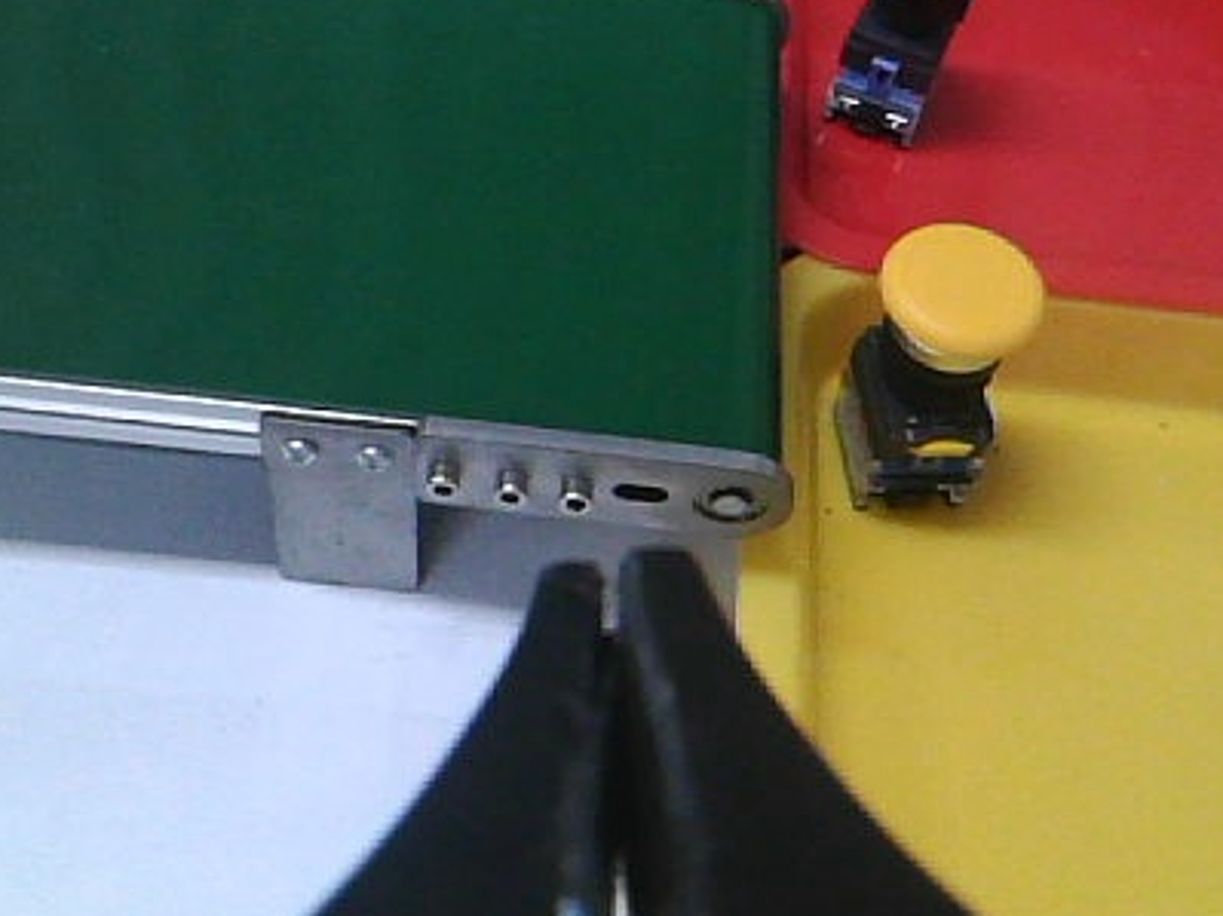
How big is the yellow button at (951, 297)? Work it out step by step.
True span: about 3.7 cm
Endpoints: (881, 297), (1043, 297)
Apparent span = 1043 - 881 = 162 px
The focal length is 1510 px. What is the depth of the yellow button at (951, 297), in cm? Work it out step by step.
Depth = focal length * true span / apparent span = 1510 * 3.7 / 162 = 34.5 cm
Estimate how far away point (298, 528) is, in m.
0.35
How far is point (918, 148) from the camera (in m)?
0.48
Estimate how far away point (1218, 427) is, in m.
0.42
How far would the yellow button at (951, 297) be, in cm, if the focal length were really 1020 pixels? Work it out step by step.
Depth = focal length * true span / apparent span = 1020 * 3.7 / 162 = 23.3 cm
